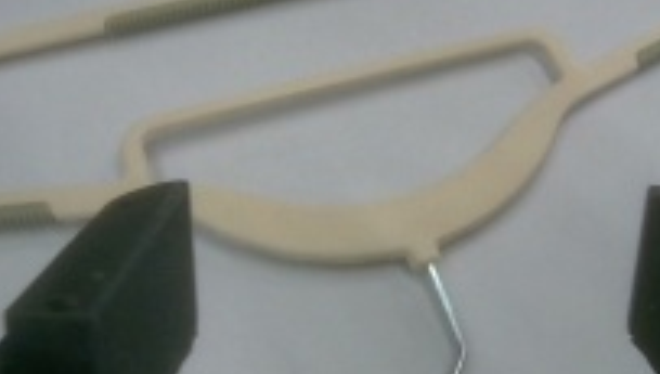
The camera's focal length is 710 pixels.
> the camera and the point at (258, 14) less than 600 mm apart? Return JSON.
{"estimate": true}
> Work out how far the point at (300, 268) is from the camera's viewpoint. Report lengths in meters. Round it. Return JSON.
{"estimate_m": 0.21}
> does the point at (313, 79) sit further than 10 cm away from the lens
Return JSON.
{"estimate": true}
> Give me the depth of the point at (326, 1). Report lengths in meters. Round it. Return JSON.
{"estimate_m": 0.27}
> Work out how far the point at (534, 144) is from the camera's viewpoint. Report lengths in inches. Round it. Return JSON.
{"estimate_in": 9}
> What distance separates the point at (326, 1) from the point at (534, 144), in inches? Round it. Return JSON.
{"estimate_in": 4}
